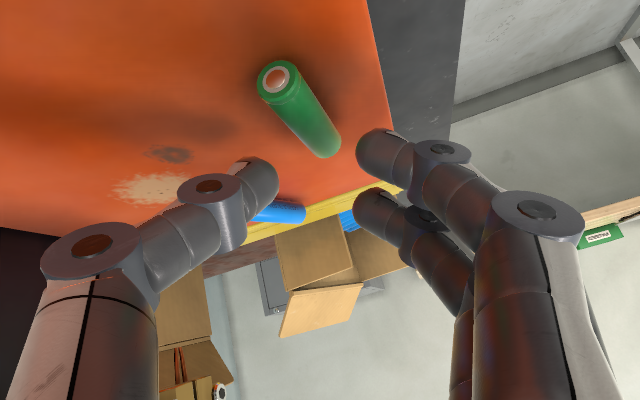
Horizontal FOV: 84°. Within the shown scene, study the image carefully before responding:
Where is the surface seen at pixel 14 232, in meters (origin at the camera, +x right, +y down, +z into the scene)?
(-0.151, 0.016, 0.177)

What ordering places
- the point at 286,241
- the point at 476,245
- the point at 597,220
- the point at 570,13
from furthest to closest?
the point at 570,13 → the point at 597,220 → the point at 286,241 → the point at 476,245

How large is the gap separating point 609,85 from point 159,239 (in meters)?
2.146

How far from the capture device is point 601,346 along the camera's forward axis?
0.183 feet

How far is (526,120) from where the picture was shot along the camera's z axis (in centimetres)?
171.2

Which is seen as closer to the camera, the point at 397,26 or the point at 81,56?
the point at 81,56

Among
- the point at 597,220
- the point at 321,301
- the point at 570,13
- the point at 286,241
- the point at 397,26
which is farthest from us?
the point at 570,13

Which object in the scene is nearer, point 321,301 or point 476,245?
point 476,245

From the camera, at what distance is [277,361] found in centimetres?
175.5

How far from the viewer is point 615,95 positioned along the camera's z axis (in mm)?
1628

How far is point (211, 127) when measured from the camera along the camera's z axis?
134mm

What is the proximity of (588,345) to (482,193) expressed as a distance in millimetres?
39

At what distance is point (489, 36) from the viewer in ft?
4.550

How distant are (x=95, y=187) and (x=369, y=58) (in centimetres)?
12.4

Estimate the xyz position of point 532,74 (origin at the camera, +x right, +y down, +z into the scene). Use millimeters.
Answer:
(1033, -610, 1736)

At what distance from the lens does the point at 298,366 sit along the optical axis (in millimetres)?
1721

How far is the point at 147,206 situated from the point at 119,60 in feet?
0.334

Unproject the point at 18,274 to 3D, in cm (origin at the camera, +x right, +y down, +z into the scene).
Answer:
(-14.5, 3.6, 17.2)

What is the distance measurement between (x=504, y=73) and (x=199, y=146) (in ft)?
6.101

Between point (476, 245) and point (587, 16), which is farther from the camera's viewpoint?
point (587, 16)

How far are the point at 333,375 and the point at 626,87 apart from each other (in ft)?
6.171

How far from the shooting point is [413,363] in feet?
5.193

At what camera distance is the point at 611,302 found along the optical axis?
1.436 m
